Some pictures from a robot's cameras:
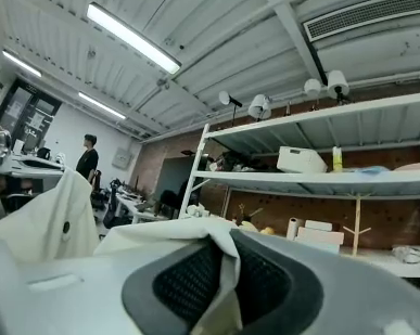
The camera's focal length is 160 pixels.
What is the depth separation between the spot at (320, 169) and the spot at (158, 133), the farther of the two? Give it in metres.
3.55
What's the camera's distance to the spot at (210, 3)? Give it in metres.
1.11
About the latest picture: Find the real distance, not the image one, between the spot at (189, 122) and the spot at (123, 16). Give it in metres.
2.30
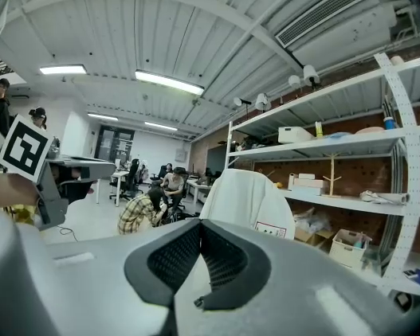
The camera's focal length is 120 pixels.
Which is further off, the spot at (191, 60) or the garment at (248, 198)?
spot at (191, 60)
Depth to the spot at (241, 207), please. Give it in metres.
0.47
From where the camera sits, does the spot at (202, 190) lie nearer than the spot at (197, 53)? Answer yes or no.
no
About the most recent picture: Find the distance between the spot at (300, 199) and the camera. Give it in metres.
0.83
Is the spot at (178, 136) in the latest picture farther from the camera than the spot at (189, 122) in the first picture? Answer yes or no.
yes
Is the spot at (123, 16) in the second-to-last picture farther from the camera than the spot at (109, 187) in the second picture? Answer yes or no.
no
